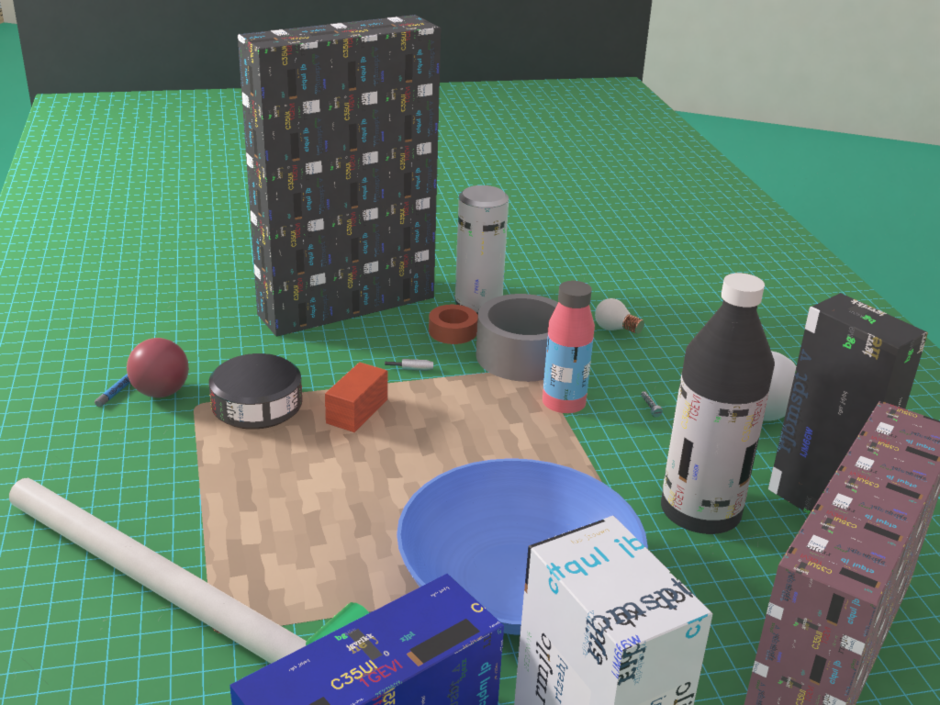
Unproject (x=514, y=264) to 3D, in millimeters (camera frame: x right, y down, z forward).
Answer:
(54, -105, 1318)

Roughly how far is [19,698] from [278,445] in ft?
1.051

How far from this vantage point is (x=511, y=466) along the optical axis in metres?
0.904

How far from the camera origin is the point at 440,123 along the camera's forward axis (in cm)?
173.3

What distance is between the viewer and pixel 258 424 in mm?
1002

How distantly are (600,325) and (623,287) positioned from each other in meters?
0.114

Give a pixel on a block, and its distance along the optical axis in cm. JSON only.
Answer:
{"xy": [356, 397], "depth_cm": 99.8}

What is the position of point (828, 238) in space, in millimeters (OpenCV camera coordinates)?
(1008, -321, 3085)

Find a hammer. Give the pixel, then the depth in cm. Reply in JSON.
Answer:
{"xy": [169, 576], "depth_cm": 80.6}

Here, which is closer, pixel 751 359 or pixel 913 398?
pixel 751 359

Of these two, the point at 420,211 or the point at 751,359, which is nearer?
the point at 751,359

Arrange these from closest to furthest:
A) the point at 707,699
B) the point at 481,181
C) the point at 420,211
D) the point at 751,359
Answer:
the point at 707,699
the point at 751,359
the point at 420,211
the point at 481,181

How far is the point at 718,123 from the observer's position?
3.881m

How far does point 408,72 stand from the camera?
1.085 meters

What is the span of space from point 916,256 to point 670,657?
2.682 metres

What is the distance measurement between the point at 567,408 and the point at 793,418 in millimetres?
221

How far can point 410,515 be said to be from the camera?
33.39 inches

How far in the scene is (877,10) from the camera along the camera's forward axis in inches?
142.71

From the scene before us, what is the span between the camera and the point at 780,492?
3.121 ft
